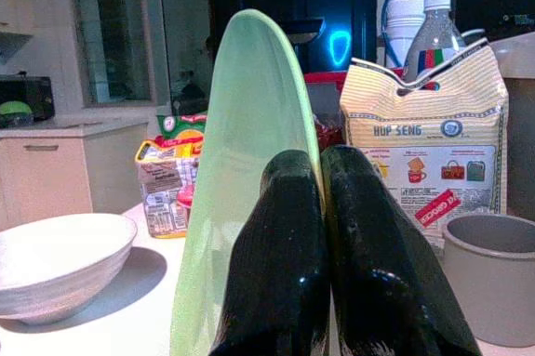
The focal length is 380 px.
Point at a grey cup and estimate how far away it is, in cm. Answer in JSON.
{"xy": [500, 275], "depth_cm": 28.0}
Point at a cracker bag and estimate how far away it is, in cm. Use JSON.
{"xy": [425, 149], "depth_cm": 35.3}
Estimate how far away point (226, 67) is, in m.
0.204
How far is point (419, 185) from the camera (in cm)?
36.2
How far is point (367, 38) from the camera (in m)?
0.612
